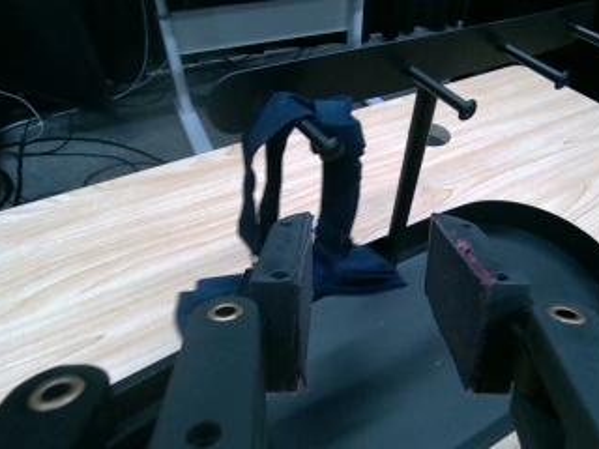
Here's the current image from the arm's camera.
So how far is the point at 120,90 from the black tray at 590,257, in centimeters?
188.2 cm
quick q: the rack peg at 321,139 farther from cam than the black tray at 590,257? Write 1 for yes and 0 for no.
0
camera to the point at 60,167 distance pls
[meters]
1.464 m
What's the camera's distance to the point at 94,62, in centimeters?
133.9 cm
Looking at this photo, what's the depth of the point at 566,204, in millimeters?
376 mm
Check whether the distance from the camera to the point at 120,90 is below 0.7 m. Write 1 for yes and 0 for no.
0
